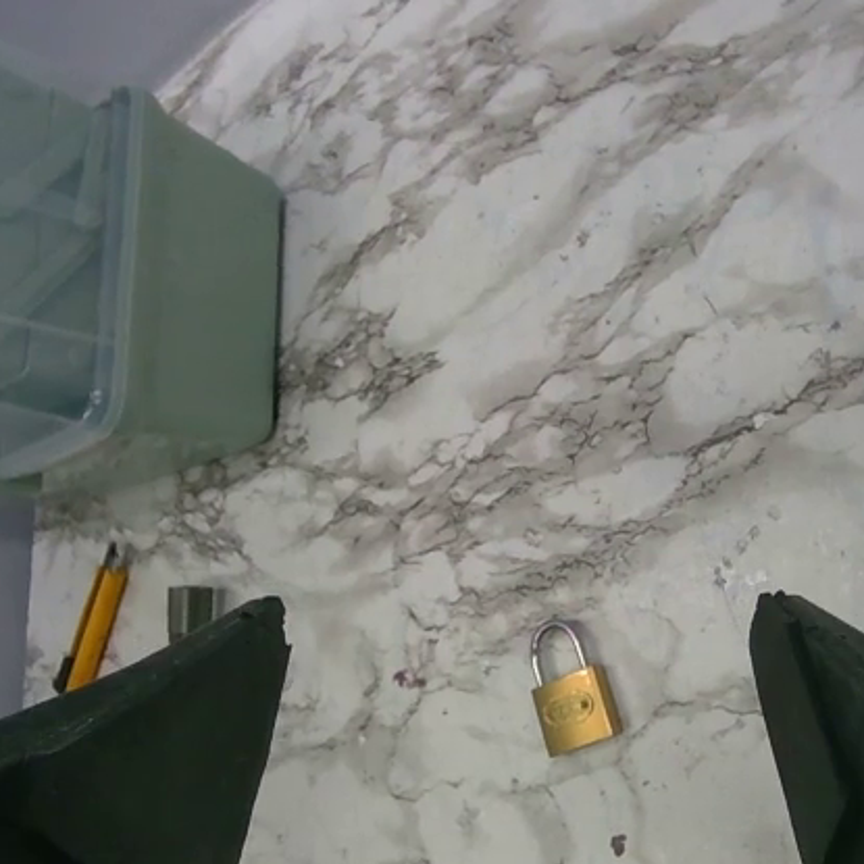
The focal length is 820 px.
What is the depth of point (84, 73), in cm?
69.5
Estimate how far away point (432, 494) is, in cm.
43.8
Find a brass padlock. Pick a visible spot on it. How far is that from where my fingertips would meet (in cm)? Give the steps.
Where the fingertips would meet: pixel (523, 612), depth ≈ 14.9 cm
Brass padlock: pixel (575, 706), depth ≈ 35.3 cm
Forward = object depth − fingertip depth = 35.3 − 14.9 = 20.4 cm
Right of the fingertips ≈ 1.4 cm
Down from the fingertips ≈ 6.8 cm
Straight-line distance = √(forward² + right² + down²) = √(20.4² + 1.4² + 6.8²) = 21.5 cm
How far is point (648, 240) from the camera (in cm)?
37.0
